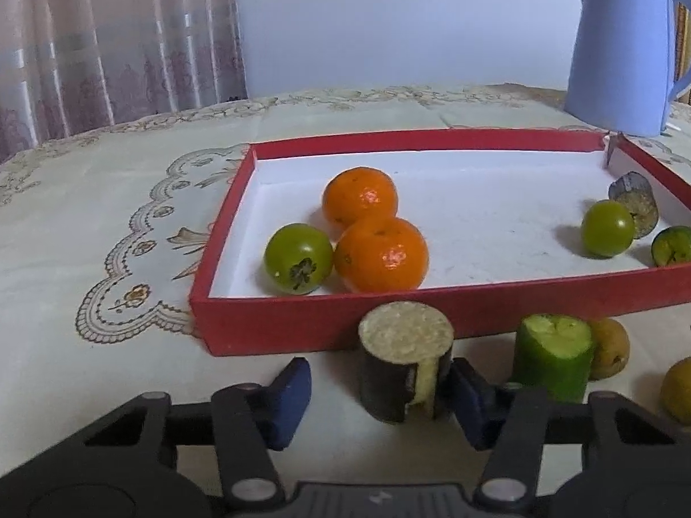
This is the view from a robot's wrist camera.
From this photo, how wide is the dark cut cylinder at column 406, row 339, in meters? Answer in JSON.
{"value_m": 0.030}
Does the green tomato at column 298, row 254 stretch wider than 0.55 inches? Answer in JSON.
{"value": true}
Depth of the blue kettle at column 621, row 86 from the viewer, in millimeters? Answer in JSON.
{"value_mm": 455}
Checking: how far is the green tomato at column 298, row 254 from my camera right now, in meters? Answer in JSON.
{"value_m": 0.192}
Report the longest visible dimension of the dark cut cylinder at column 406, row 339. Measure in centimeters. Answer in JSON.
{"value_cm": 4.3}
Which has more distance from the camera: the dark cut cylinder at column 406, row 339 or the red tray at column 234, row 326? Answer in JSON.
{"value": "red tray"}
